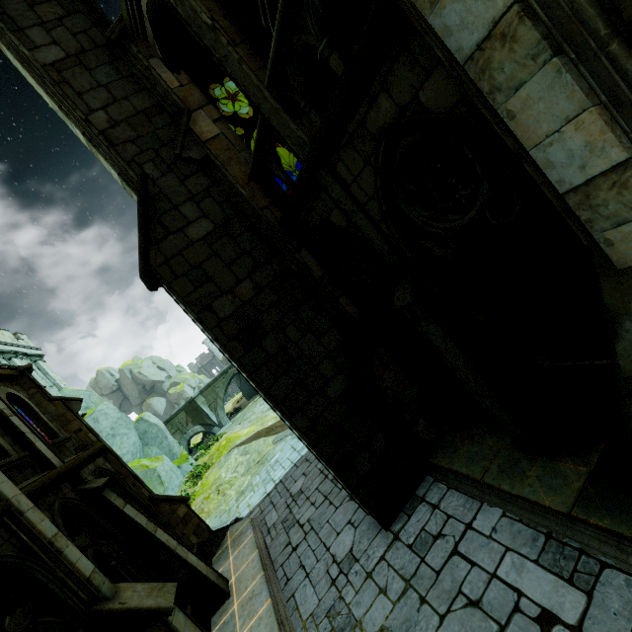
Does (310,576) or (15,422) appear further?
(15,422)

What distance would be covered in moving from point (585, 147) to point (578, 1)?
883 millimetres

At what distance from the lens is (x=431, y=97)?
130 inches

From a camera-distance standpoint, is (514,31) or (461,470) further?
(461,470)

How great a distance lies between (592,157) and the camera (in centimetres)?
233

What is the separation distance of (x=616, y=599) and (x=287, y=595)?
6545 mm

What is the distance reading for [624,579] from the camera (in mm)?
3814

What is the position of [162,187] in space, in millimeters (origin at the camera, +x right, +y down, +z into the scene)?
(-3316, -2783, 6824)

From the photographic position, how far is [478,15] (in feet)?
7.45

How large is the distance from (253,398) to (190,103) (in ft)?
110

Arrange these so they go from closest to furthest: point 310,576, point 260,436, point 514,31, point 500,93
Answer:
point 514,31 → point 500,93 → point 310,576 → point 260,436

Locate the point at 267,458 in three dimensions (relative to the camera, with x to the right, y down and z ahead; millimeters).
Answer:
(-2555, 7458, 16516)

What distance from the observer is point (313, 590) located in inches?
280

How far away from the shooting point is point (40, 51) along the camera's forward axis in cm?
656

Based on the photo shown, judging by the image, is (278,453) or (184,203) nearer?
(184,203)

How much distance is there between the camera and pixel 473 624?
4500 millimetres

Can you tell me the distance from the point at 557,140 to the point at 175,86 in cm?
793

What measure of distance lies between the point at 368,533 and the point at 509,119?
8.15 m

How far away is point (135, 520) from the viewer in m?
8.21

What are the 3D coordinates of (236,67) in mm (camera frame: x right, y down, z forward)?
(-1274, -3979, 5062)

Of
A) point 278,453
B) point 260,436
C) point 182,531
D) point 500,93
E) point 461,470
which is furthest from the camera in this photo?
point 260,436

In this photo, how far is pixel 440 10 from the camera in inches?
94.6

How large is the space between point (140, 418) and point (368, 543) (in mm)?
21347
